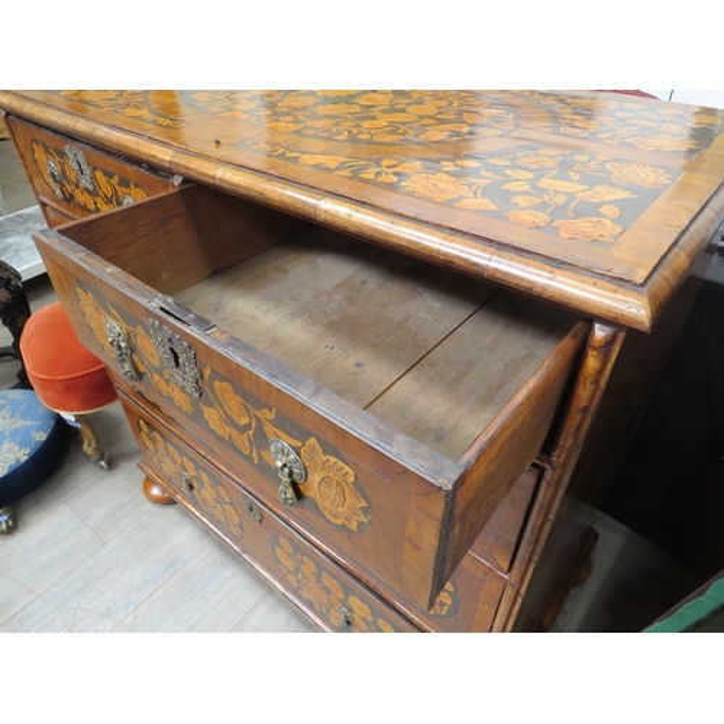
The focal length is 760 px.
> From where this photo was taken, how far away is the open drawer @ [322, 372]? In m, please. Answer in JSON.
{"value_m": 0.705}
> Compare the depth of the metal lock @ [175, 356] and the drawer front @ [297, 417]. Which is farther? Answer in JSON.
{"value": "metal lock"}
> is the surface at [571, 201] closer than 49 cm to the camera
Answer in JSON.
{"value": false}
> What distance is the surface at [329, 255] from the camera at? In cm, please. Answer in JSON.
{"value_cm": 88.4}
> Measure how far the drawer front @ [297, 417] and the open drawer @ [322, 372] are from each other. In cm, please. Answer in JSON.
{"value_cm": 16.0}
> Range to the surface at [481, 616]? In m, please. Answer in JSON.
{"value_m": 0.764}
